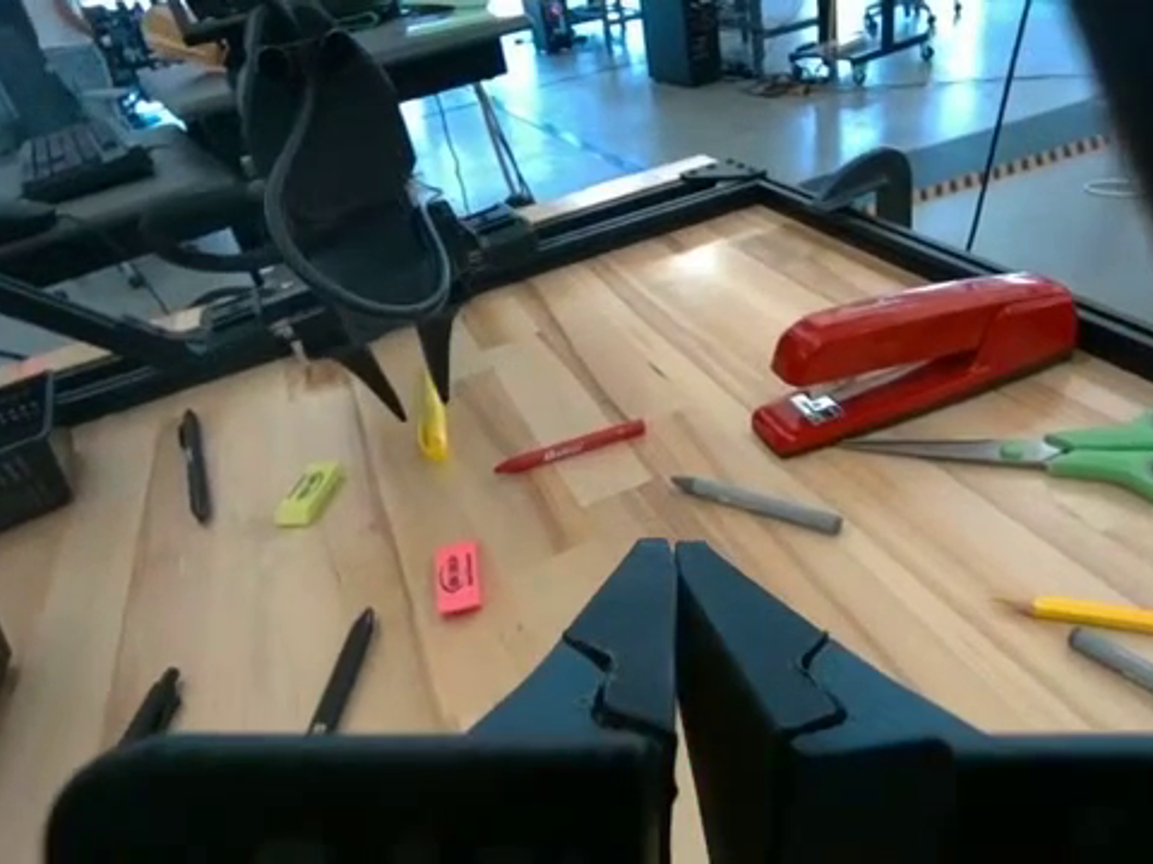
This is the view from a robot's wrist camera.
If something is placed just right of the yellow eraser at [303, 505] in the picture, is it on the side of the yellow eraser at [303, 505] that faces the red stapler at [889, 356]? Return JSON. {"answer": "yes"}
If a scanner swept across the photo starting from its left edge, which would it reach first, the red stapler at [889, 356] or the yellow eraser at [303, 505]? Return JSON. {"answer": "the yellow eraser"}
